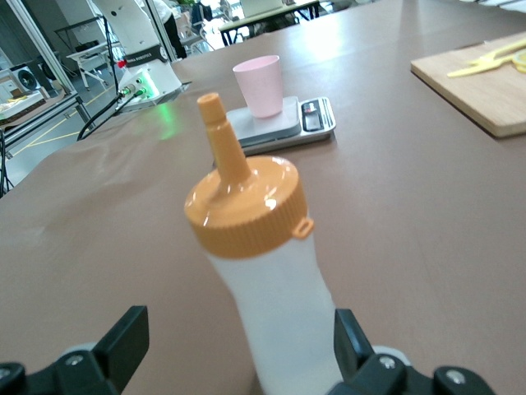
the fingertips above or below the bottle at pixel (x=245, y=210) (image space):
below
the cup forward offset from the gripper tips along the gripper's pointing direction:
34.8 cm
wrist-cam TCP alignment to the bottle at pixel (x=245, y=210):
0.3 cm to the right, 6.0 cm up
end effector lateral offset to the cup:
0.4 cm to the right
